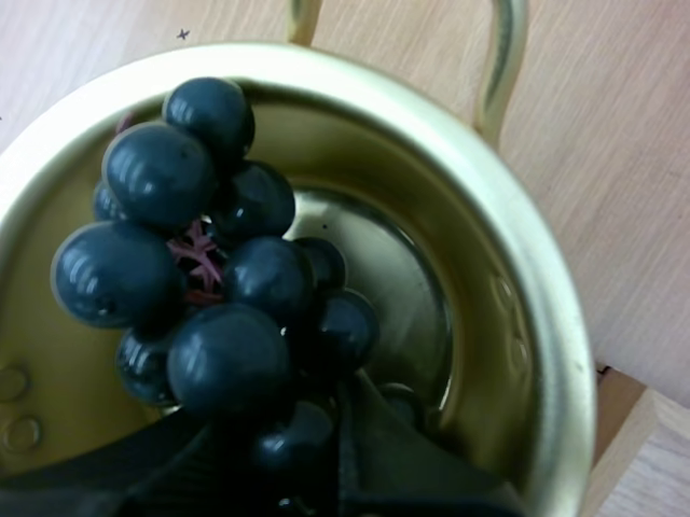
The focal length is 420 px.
I need to know: is the pot located at (518, 324) over 2.2 in from the camera? Yes or no? -> yes
How far does the camera sit from the point at (364, 195)? Report lengths in inches. -> about 6 in
Distance of the point at (133, 234) from the lens? Report lengths in inches. -> about 3 in
What's the distance to the point at (581, 162) from the camera position? Report lengths in inches. -> about 6 in
